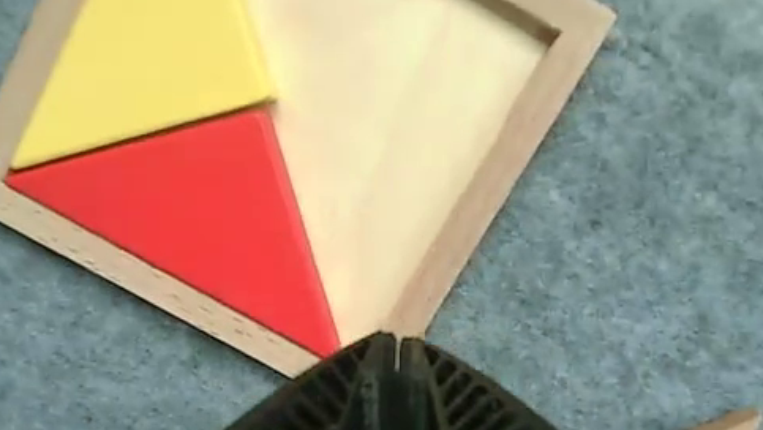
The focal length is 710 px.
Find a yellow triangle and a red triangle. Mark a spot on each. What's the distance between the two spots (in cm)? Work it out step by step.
Yellow triangle: at (160, 52), depth ≈ 17.1 cm
Red triangle: at (195, 198), depth ≈ 17.7 cm
Offset across the image ≈ 3.5 cm
Depth offset = 17.7 - 17.1 = 0.6 cm
Distance = √(offset across the image² + depth offset²) = √(3.5² + 0.6²) = 3.6 cm
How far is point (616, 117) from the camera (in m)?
0.183
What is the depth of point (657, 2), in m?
0.177
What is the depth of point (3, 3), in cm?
17.9
